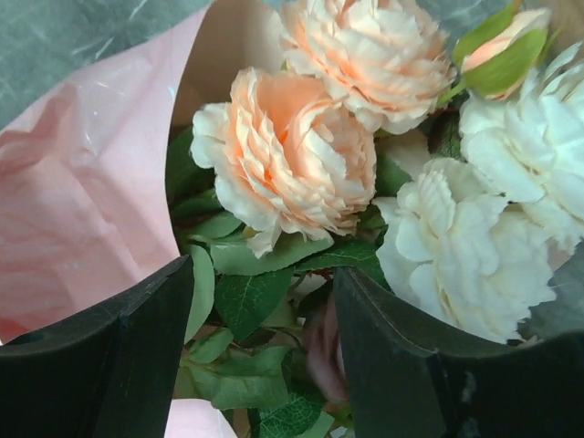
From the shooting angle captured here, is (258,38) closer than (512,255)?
No

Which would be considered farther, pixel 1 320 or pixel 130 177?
pixel 1 320

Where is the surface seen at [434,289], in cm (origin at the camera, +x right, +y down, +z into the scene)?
(4.9, 2.4, 13.8)

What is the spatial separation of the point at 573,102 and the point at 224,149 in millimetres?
113

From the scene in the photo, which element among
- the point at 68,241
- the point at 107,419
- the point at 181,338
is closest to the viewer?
the point at 107,419

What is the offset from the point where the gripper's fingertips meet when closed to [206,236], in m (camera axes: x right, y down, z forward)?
(-0.026, -0.010, 0.026)

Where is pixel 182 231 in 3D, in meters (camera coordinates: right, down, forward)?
(-0.050, 0.006, 0.178)

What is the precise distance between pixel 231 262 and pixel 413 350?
10.8 cm

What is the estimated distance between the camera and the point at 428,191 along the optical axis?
0.468 ft

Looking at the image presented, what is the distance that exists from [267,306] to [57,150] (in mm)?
141

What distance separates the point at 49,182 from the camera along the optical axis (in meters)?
0.21

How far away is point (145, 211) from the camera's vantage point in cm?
17.1

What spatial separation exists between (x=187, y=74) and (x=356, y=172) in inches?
3.09

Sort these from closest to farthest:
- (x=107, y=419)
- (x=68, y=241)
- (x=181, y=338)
1. (x=107, y=419)
2. (x=181, y=338)
3. (x=68, y=241)

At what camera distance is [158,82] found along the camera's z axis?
0.538ft

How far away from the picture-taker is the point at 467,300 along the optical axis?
136mm

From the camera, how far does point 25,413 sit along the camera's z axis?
53 mm

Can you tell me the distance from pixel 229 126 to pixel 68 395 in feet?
0.33

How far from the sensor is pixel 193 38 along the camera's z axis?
15.4 cm

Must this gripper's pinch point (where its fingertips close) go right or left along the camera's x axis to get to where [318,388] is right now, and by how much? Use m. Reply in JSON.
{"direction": "right", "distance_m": 0.022}

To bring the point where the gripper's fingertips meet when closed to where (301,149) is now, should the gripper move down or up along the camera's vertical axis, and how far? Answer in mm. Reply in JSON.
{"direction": "up", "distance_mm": 41}

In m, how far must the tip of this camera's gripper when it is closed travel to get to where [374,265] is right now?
0.04

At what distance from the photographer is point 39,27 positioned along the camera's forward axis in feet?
0.75

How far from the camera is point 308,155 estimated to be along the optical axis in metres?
0.13

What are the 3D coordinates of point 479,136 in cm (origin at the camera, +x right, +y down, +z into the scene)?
(6.6, -2.9, 14.2)

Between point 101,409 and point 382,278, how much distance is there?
0.10 meters

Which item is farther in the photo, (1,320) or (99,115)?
(1,320)
